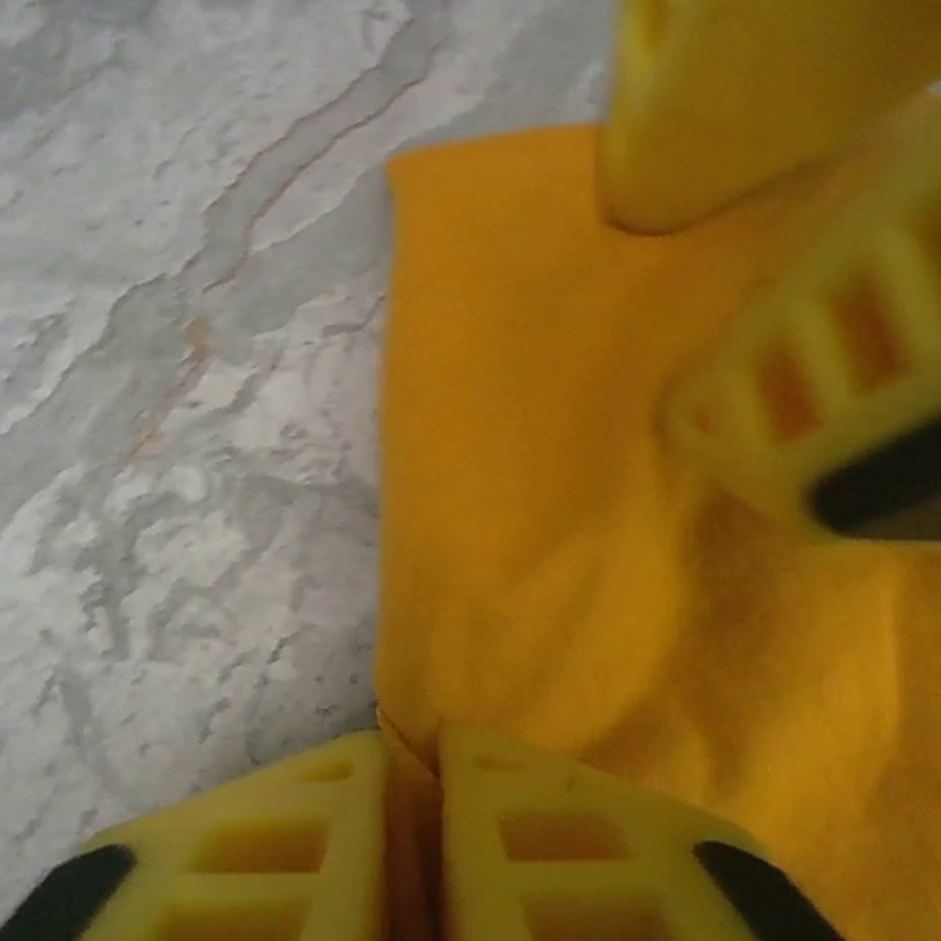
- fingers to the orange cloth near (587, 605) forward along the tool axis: 0.017 m
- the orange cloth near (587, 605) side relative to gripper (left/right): right
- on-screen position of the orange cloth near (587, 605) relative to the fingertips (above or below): above
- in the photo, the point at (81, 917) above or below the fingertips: below
